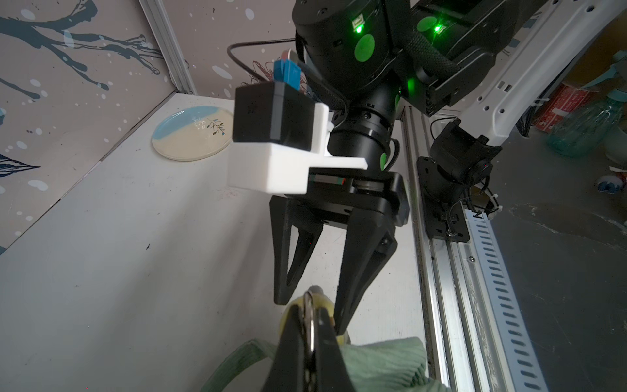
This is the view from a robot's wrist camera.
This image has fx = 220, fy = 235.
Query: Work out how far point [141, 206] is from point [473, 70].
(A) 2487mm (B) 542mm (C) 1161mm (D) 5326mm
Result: (B)
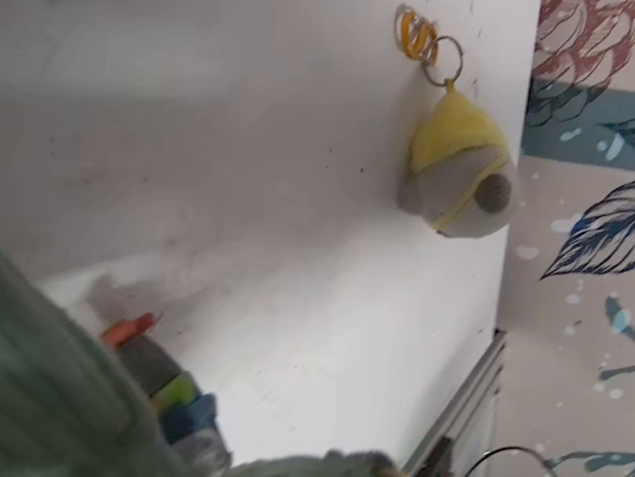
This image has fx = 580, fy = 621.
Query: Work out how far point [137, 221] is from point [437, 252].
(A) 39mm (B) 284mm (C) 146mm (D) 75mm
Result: (B)
